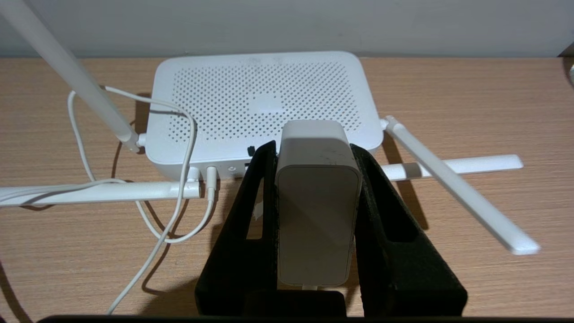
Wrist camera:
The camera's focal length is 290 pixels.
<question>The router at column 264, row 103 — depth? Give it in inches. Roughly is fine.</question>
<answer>9 inches.</answer>
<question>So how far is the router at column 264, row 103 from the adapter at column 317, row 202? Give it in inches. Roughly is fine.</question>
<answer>6 inches.</answer>
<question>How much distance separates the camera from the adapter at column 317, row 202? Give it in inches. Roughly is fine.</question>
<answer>4 inches.</answer>
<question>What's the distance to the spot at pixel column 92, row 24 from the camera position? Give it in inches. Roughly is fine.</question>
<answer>10 inches.</answer>
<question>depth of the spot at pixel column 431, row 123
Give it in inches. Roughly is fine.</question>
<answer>11 inches.</answer>
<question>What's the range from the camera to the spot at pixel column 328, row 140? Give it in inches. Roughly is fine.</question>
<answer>4 inches.</answer>
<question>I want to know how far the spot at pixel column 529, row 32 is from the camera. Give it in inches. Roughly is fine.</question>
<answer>13 inches.</answer>
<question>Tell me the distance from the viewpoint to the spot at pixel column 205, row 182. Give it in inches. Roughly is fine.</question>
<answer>10 inches.</answer>
